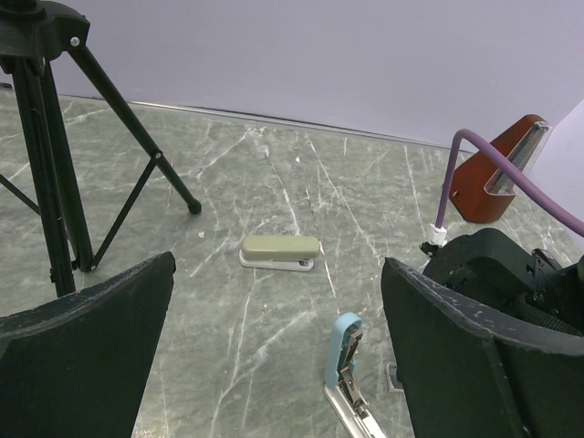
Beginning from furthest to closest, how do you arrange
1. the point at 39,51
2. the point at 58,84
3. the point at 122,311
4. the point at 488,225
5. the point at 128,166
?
1. the point at 488,225
2. the point at 58,84
3. the point at 128,166
4. the point at 39,51
5. the point at 122,311

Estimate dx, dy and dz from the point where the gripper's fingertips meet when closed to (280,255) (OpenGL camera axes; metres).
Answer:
(-0.008, -0.028, -0.327)

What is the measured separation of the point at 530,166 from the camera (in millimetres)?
652

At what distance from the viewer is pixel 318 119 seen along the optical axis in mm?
769

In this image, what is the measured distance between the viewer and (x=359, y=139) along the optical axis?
77.0 centimetres

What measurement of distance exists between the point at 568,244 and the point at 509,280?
0.658 metres

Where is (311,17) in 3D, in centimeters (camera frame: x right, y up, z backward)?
(3.5, 34.3, -59.7)

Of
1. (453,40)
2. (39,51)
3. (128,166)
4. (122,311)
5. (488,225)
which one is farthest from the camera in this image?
(488,225)

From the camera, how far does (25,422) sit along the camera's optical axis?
0.070 m

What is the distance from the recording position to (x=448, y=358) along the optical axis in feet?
0.282

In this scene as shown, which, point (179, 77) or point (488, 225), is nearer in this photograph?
point (179, 77)

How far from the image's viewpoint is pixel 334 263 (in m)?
0.535

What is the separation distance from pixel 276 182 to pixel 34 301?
373mm

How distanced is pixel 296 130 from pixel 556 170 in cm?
63.7

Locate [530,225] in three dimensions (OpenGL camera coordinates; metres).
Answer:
(0.508, -0.010, -0.749)

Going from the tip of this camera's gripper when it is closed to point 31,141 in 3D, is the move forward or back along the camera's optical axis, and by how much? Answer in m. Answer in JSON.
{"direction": "forward", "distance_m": 0.077}

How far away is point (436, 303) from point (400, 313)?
0.098 feet

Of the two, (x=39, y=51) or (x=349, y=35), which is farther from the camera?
(x=349, y=35)

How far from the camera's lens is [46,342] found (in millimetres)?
72

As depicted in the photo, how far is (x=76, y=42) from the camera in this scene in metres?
0.234

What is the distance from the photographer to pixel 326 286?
0.504 metres

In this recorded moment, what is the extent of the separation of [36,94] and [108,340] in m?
0.195

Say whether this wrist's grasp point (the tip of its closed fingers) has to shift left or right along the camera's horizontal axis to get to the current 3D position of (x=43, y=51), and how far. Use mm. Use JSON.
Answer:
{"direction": "left", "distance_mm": 143}

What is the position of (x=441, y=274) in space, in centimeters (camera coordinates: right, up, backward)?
(11.9, -4.2, -28.1)

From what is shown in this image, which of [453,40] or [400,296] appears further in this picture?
[453,40]

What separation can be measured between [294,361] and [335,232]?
0.223 metres

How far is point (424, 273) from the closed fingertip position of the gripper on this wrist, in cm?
20.2
